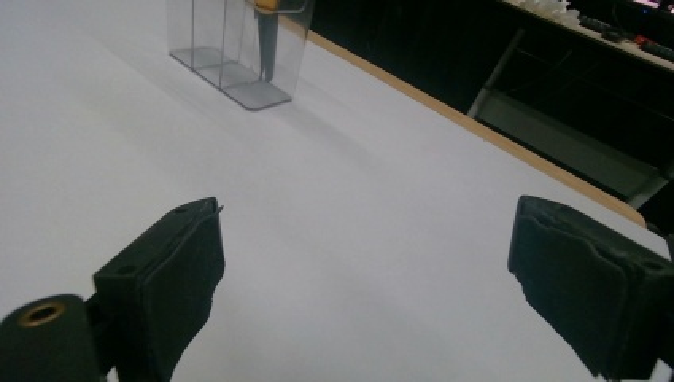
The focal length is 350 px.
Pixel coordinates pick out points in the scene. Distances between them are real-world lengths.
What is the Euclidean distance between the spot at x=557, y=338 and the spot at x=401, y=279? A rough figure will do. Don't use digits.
ten centimetres
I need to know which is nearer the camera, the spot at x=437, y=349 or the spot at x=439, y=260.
the spot at x=437, y=349
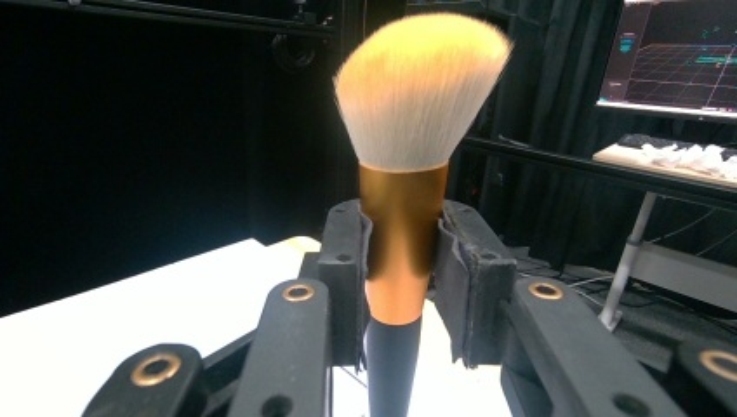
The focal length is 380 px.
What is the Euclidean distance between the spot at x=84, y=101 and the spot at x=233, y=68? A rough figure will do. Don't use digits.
forty-one centimetres
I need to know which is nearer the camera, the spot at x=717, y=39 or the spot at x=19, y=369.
the spot at x=19, y=369
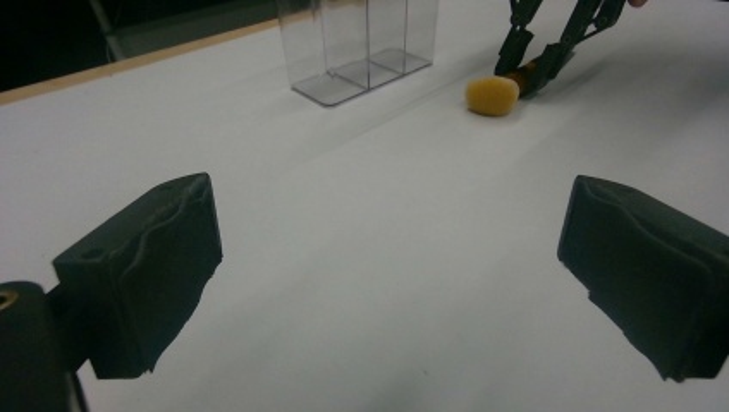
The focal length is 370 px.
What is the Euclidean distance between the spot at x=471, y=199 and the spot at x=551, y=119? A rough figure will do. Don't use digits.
twelve centimetres
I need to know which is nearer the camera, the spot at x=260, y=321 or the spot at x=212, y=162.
the spot at x=260, y=321
